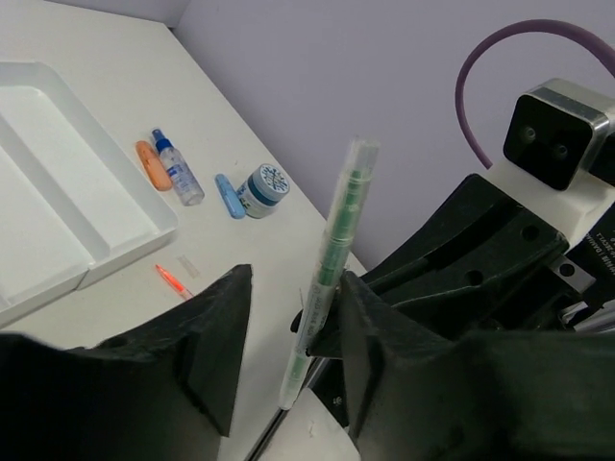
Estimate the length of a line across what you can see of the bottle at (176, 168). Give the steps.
Physical size: about 13.4 cm
Edges: (155, 128), (196, 204)
Size in the image = sqrt((196 - 155)^2 + (204 - 128)^2) = 86 px
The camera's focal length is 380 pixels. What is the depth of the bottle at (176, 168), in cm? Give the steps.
Depth = focal length * physical size / size in the image = 380 * 13.4 / 86 = 59.2 cm
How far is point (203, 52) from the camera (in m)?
0.831
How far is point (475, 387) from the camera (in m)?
0.033
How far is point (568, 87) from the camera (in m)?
0.182
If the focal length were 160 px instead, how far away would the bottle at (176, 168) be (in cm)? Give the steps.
Depth = focal length * physical size / size in the image = 160 * 13.4 / 86 = 24.9 cm
